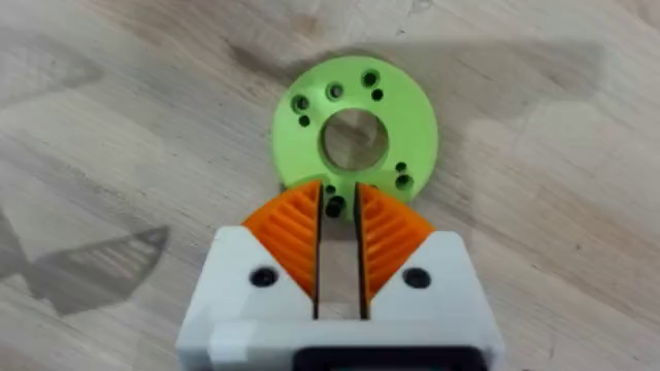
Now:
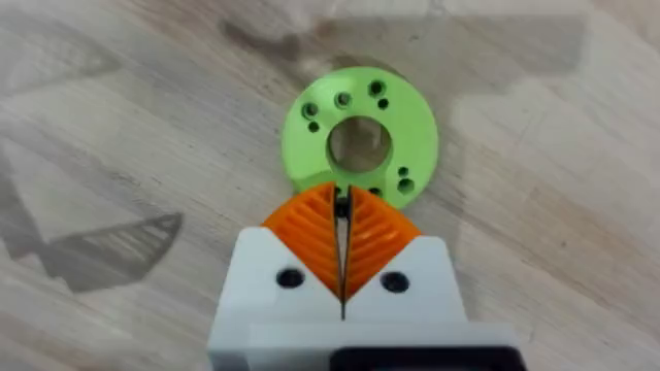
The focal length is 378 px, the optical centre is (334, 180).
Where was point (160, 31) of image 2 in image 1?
[141, 38]
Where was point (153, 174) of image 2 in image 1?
[137, 186]
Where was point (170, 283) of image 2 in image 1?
[159, 302]
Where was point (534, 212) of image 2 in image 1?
[543, 213]
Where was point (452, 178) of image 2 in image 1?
[450, 178]
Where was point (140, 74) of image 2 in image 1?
[122, 83]
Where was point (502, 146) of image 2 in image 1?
[502, 142]
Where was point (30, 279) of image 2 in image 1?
[15, 301]
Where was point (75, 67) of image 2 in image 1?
[58, 78]
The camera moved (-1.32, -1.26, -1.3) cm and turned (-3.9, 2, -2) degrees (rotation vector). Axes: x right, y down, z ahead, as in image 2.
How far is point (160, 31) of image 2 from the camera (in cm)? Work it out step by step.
Match in image 1: (141, 38)
Lens distortion: small
Corrected for the turn = (141, 38) rotated by (3.9, -2, 2) degrees = (124, -3)
Parallax in x = 124 - 160 = -36 px
Pixels from centre = 124 - 334 = -210 px
Depth = (focal length · move right - pixels from centre · move ahead) / parallax = (378 · (-1.32) - (-210) · (-1.3)) / (-36) = (-498.96 - 273) / (-36) = -771.96 / (-36) = 21.4 cm
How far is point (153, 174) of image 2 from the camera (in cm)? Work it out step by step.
Match in image 1: (137, 186)
Lens distortion: small
Corrected for the turn = (137, 186) rotated by (3.9, -2, 2) degrees = (120, 153)
Parallax in x = 120 - 153 = -33 px
Pixels from centre = 120 - 334 = -214 px
Depth = (focal length · move right - pixels from centre · move ahead) / parallax = (378 · (-1.32) - (-214) · (-1.3)) / (-33) = (-498.96 - 278.2) / (-33) = -777.16 / (-33) = 23.6 cm
